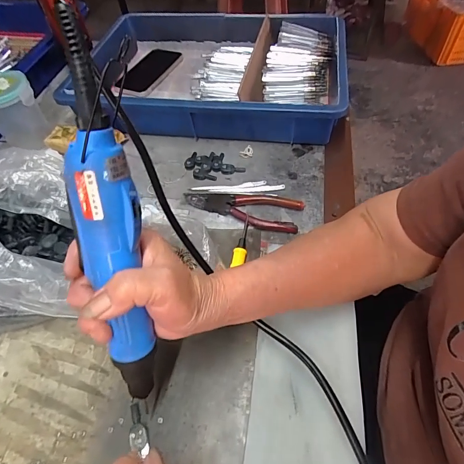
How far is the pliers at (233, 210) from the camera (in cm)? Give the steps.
Opposite edges: (183, 195), (302, 210)
True span parallel to the image plane ~ 15.6 cm
Span in pixels = sqrt((302 - 183)**2 + (210 - 195)**2) = 120 px
Focal length ~ 340 px
Depth = focal length * true span / span in pixels = 340 * 15.6 / 120 = 44.2 cm
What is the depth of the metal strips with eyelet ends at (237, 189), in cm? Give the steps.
Opposite edges: (191, 192), (285, 186)
True span parallel to the image plane ~ 12.9 cm
Span in pixels = sqrt((285 - 191)**2 + (192 - 186)**2) = 94 px
Depth = focal length * true span / span in pixels = 340 * 12.9 / 94 = 46.7 cm
